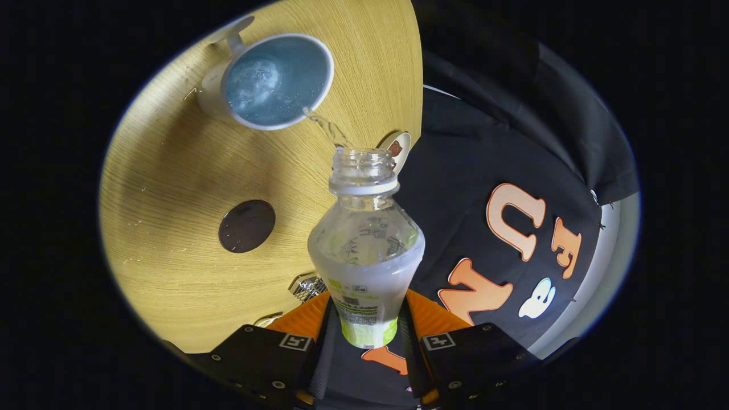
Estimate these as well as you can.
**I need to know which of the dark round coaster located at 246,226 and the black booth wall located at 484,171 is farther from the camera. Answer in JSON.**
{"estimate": "black booth wall"}

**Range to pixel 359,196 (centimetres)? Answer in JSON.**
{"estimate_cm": 7.9}

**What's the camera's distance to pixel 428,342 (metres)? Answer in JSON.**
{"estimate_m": 0.062}

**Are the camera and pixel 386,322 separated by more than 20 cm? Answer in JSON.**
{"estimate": false}

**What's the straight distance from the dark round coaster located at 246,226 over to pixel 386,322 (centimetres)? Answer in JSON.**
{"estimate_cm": 24.3}

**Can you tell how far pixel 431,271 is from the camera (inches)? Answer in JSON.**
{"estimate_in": 21.7}

